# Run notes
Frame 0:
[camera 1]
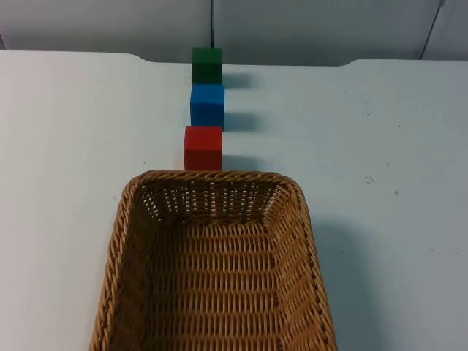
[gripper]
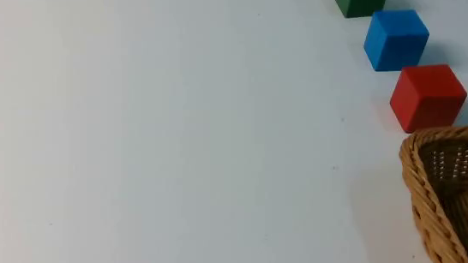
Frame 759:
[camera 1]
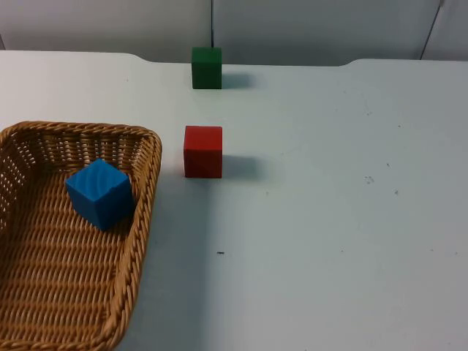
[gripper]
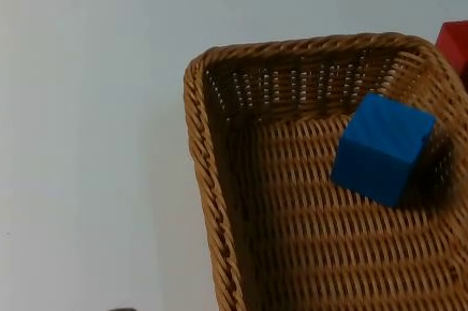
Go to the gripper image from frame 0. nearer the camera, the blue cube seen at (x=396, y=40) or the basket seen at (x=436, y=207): basket
